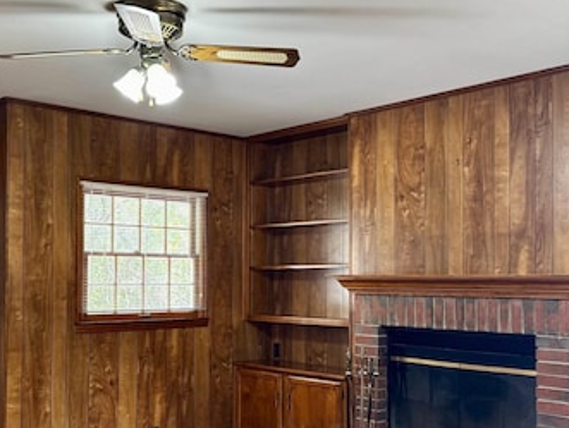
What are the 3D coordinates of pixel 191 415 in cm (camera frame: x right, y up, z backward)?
(-73, -158, -567)

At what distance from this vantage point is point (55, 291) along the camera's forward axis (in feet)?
16.1

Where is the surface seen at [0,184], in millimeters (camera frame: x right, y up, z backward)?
(-1875, 193, -4802)

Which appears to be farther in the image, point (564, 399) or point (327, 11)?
point (564, 399)

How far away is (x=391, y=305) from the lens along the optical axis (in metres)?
4.83

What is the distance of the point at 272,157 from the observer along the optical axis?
6.35 m

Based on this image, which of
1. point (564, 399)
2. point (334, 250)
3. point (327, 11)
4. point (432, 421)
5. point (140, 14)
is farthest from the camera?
point (334, 250)

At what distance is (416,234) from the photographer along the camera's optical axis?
4790 mm

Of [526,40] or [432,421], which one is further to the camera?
[432,421]

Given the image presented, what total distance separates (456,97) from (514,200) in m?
0.76

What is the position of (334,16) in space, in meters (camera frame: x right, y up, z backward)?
(0.22, 0.87, -3.33)

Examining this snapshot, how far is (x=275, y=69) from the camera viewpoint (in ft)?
13.7

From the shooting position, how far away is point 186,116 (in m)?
5.40

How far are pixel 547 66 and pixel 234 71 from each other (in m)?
1.72

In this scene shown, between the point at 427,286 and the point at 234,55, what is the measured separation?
226cm

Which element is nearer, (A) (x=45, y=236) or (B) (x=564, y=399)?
(B) (x=564, y=399)

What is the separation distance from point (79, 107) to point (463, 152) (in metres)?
2.57

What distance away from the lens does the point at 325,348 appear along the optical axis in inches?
231

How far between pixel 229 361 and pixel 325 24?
10.9 ft

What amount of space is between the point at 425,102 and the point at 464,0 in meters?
1.67

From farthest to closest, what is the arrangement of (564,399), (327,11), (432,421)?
(432,421) > (564,399) > (327,11)

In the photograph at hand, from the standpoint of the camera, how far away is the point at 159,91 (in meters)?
3.18

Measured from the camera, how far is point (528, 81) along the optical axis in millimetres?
4339
